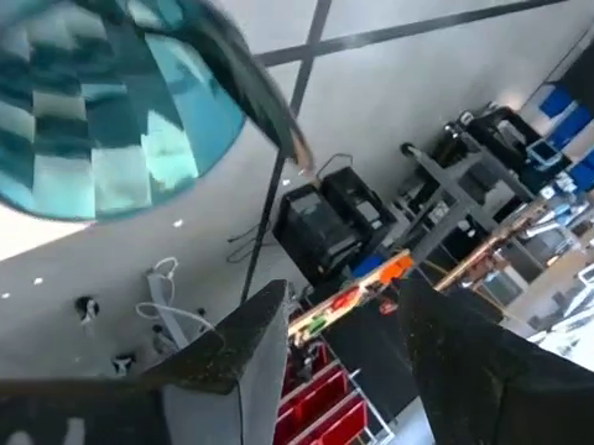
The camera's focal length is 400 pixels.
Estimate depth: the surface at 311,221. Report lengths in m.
2.49 m
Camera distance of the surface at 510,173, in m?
3.21 m
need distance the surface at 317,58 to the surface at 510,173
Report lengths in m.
2.25 m
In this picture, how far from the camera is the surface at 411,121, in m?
2.82 m
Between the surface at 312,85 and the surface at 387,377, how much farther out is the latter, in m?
1.58 m
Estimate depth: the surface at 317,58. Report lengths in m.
1.71 m
